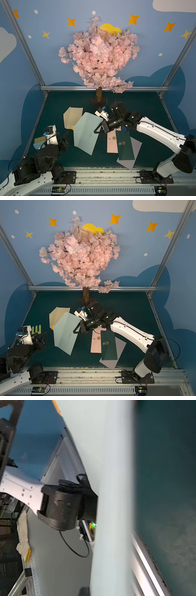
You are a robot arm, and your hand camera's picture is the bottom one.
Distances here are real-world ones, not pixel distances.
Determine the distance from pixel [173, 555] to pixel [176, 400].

244 mm

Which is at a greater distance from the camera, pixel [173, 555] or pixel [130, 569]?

Pixel [173, 555]

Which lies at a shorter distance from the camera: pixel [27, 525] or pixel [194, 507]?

Pixel [194, 507]

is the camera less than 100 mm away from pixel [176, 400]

No

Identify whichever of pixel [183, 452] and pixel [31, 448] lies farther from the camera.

Pixel [31, 448]

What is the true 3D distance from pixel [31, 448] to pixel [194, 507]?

543 mm

